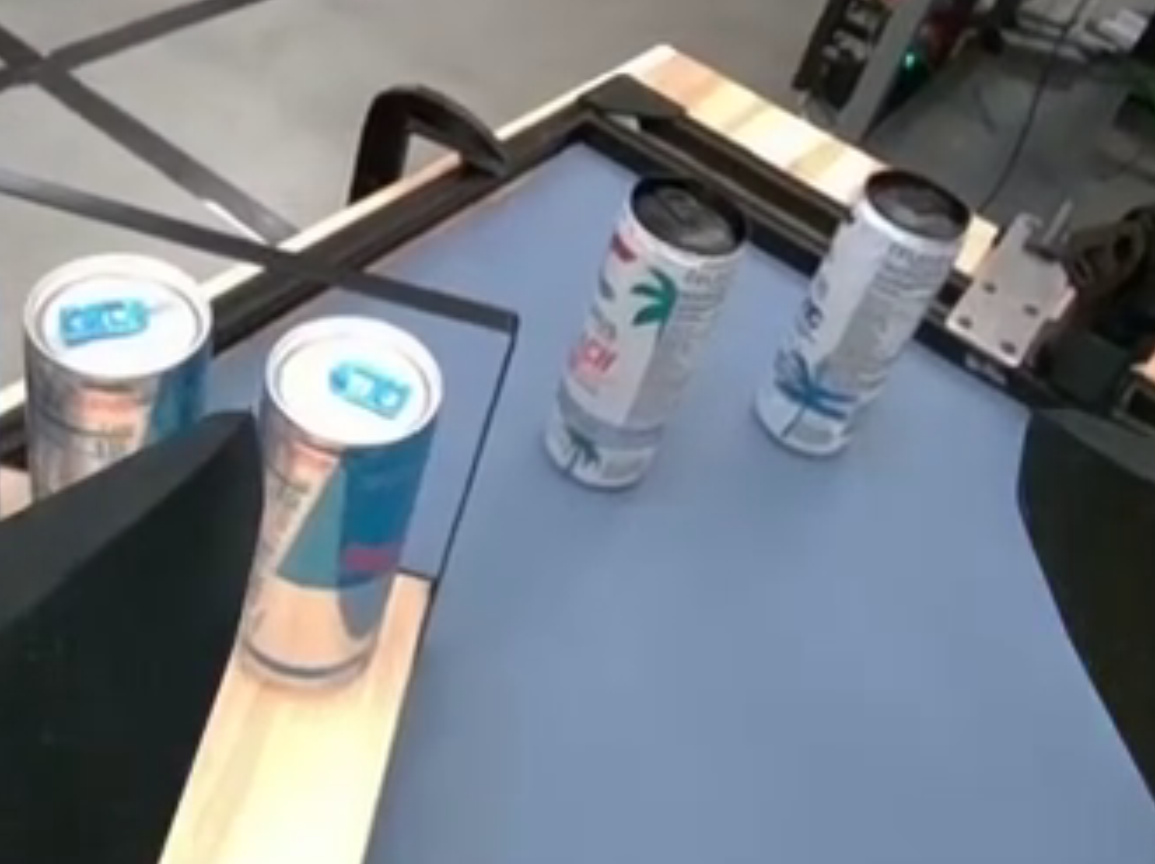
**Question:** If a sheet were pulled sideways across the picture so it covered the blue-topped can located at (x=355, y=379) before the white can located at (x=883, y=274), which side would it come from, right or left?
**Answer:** Left.

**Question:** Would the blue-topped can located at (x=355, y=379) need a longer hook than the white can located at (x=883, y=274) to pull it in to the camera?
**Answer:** No.

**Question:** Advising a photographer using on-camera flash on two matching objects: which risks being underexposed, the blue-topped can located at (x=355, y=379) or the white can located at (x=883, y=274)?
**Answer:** The white can.

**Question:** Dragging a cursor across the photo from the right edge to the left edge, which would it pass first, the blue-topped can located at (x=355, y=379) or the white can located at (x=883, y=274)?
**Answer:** The white can.

